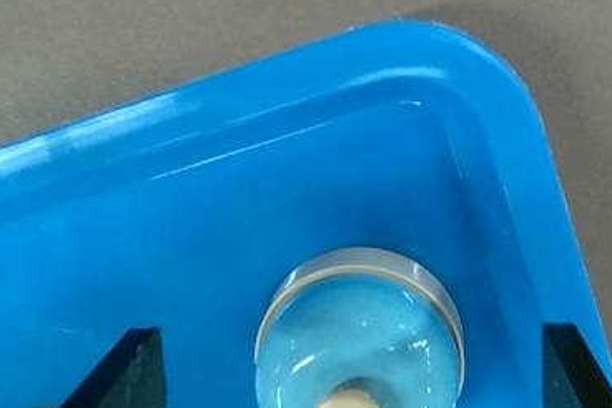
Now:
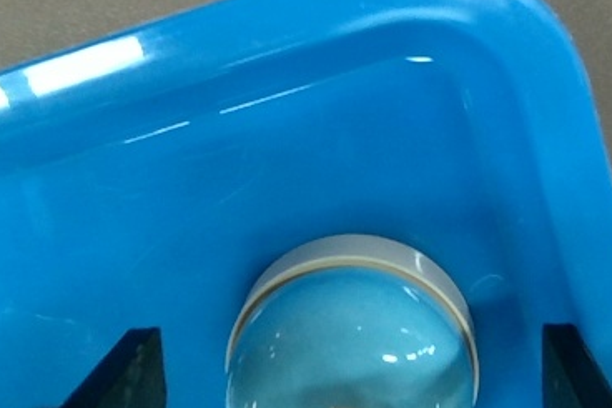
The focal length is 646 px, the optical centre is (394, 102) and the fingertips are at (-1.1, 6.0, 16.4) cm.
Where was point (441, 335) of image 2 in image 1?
[432, 330]
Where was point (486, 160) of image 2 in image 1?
[468, 186]
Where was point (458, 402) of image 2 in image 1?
[446, 385]
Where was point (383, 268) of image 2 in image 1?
[383, 275]
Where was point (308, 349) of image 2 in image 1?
[322, 342]
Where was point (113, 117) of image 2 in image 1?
[149, 159]
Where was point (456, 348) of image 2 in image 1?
[444, 341]
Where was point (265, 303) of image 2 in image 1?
[285, 306]
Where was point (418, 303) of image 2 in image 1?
[413, 304]
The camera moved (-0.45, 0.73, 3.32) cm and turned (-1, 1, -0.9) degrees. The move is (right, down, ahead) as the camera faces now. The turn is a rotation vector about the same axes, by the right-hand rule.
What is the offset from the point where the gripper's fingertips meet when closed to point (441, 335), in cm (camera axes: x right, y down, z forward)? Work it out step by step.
Same point in image 1: (432, 330)
Lens distortion: small
Corrected for the turn = (432, 330) rotated by (1, -1, 0.9) degrees = (417, 318)
Disparity in x = 417 - 441 = -24 px
Pixels from centre = 417 - 394 = 23 px
Depth = (focal length · move right - pixels from centre · move ahead) / disparity = (646 · (-0.45) - 23 · 3.32) / (-24) = (-290.7 - 76.36) / (-24) = -367.06 / (-24) = 15.3 cm
Right of the camera = (x - centre x) · depth / focal length = (441 - 394) · 15.3 / 646 = 1.1 cm
Down from the camera = (y - centre y) · depth / focal length = (335 - 102) · 15.3 / 646 = 5.5 cm
Offset = (right, down, depth) - fingertips = (1.1, 5.5, 15.3) - (-1.1, 6.0, 16.4) = (2.2, -0.5, -1.1) cm
Would closing now pinch that exact spot? maybe
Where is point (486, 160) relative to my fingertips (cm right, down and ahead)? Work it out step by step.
Same point in image 1: (468, 186)
Lens distortion: small
Corrected for the turn = (468, 186) rotated by (1, -1, 0.9) degrees = (455, 175)
Disparity in x = 455 - 486 = -31 px
Pixels from centre = 455 - 394 = 61 px
Depth = (focal length · move right - pixels from centre · move ahead) / disparity = (646 · (-0.45) - 61 · 3.32) / (-31) = (-290.7 - 202.52) / (-31) = -493.22 / (-31) = 15.9 cm
Right of the camera = (x - centre x) · depth / focal length = (486 - 394) · 15.9 / 646 = 2.3 cm
Down from the camera = (y - centre y) · depth / focal length = (160 - 102) · 15.9 / 646 = 1.4 cm
Offset = (right, down, depth) - fingertips = (2.3, 1.4, 15.9) - (-1.1, 6.0, 16.4) = (3.4, -4.6, -0.5) cm
Would closing now pinch that exact spot? no
